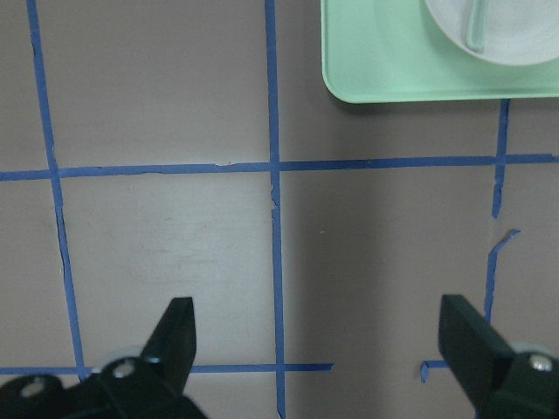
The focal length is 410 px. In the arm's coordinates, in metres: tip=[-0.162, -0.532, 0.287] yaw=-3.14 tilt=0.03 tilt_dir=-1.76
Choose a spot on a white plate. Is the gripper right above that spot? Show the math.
White plate: pixel (521, 26)
Spot straight below the gripper: (301, 197)
Offset right in the image ≈ 0.222 m
Offset up in the image ≈ 0.172 m
Image right, in the arm's axes = (cos(yaw), sin(yaw)) = (cos(-3.14), sin(-3.14)) = (-1.000, -0.002)
Image up, in the arm's axes = (-sin(yaw), cos(yaw)) = (0.002, -1.000)
Move = offset right · image right + offset up · image up = 0.222 · (-1.000, -0.002) + 0.172 · (0.002, -1.000) = (-0.222, -0.172) m
Goal = tip + move = (-0.162, -0.532) + (-0.222, -0.172) = (-0.384, -0.704) m
Length of the move = √((-0.222)² + (-0.172)²) = 0.281 m
Lined up (within 0.02 m)? 0.281 ≥ 0.02, so no
